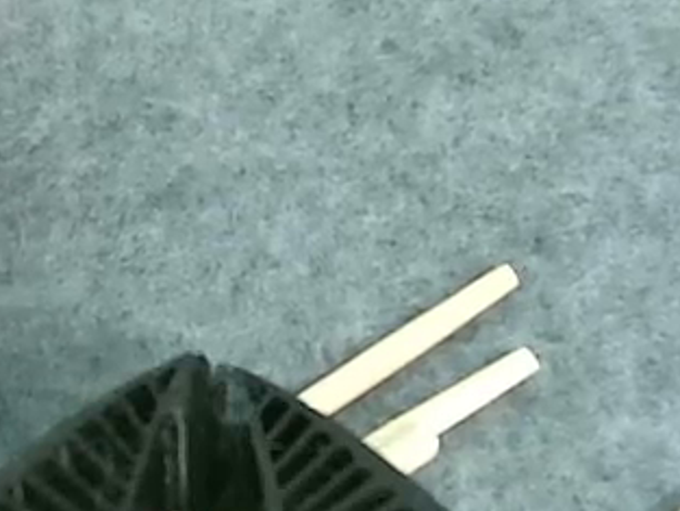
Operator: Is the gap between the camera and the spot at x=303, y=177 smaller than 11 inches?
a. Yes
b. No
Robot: a. Yes
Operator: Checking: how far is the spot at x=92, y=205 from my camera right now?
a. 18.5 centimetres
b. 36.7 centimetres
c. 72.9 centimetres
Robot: a. 18.5 centimetres
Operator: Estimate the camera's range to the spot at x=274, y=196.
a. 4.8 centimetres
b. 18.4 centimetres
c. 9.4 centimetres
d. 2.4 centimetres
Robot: b. 18.4 centimetres
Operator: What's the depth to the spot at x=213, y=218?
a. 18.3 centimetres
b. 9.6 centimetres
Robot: a. 18.3 centimetres
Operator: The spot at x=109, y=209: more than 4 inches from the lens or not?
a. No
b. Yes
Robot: b. Yes
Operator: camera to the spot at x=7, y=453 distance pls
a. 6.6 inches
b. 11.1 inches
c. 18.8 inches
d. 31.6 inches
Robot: a. 6.6 inches
